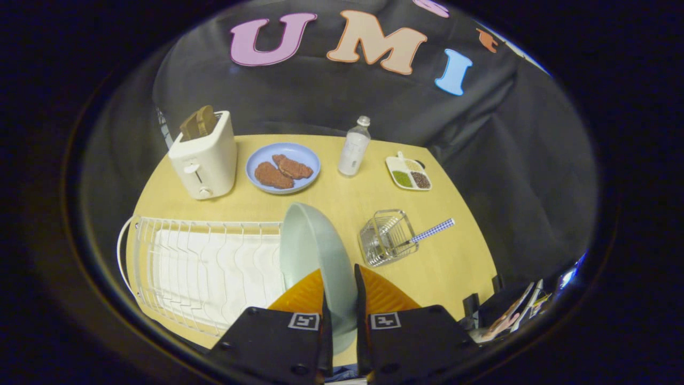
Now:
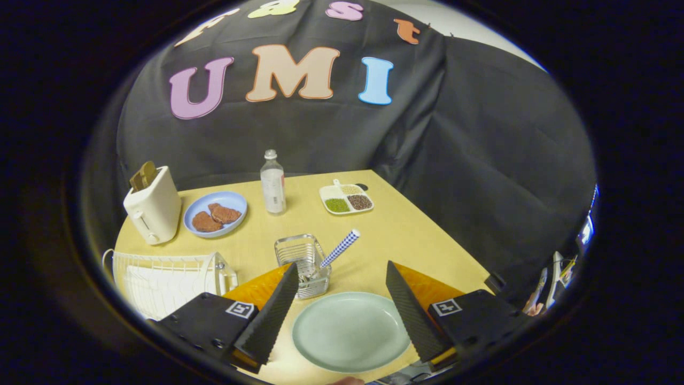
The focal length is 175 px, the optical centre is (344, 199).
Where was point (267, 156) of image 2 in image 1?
[360, 122]
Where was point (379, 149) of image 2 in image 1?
[439, 133]
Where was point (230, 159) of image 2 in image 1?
[292, 111]
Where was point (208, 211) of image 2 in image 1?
[273, 163]
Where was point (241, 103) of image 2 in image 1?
[318, 59]
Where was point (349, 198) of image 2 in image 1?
[412, 174]
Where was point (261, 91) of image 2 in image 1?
[344, 52]
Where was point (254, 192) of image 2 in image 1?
[322, 148]
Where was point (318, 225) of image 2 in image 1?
[386, 195]
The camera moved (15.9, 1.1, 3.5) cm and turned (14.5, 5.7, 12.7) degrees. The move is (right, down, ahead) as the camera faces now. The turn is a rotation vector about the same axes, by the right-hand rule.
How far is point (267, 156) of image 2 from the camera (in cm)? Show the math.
Match in image 1: (360, 122)
Lens distortion: too large to triangulate
Depth ≈ 40.5 cm
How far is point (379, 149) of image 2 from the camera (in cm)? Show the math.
Match in image 1: (439, 133)
Lens distortion: too large to triangulate
Depth ≈ 93.5 cm
